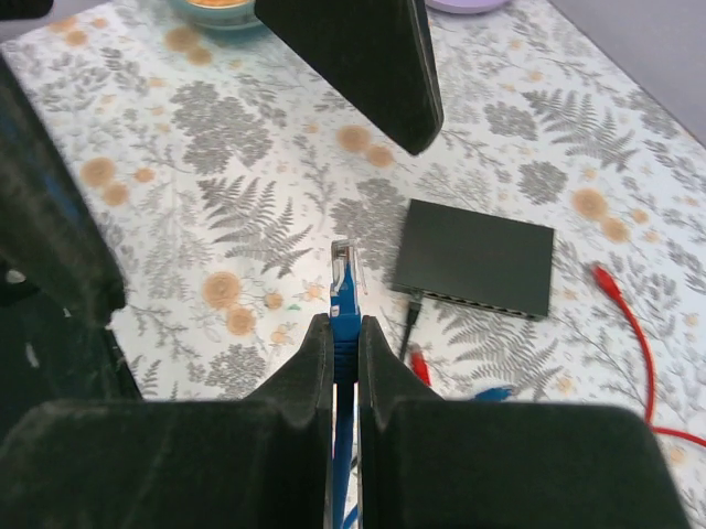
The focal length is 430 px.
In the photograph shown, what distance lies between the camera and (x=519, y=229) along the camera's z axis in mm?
460

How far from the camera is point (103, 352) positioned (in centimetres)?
43.4

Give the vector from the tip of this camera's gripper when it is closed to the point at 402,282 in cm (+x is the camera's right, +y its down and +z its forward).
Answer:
(5.0, -0.6, 28.9)

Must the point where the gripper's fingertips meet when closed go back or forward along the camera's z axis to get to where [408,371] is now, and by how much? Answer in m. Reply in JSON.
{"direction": "back", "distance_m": 0.054}

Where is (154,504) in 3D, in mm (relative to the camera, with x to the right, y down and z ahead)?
(-14, 17, 30)

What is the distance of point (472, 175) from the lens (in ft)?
1.68

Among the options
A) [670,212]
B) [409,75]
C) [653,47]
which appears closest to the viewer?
[409,75]

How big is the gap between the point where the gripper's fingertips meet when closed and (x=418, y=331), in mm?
308

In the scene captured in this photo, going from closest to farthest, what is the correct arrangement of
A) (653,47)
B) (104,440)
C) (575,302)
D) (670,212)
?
(104,440) → (575,302) → (670,212) → (653,47)

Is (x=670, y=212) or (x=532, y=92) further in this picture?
(x=532, y=92)

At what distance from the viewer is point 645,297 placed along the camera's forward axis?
1.520 feet

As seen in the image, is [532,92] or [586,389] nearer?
[586,389]

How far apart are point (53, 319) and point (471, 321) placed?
1.425 ft

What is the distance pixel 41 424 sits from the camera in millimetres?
34

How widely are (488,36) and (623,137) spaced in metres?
0.22

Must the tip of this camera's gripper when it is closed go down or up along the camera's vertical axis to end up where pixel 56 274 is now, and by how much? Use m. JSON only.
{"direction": "up", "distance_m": 0.018}

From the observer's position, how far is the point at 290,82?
21.87 inches

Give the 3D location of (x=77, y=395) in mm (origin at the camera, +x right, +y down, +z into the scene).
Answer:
(-269, 123, 419)

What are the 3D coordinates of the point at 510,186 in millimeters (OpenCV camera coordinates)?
(184, -97, 507)

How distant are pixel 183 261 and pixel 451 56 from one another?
432 mm

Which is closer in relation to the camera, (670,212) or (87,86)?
(670,212)

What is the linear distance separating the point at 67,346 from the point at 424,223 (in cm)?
38.7

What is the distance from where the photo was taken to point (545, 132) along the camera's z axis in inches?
21.07

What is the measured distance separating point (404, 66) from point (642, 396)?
0.45 metres

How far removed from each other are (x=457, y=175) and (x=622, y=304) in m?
0.23

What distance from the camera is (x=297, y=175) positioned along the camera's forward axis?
0.51m

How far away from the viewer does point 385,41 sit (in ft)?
0.38
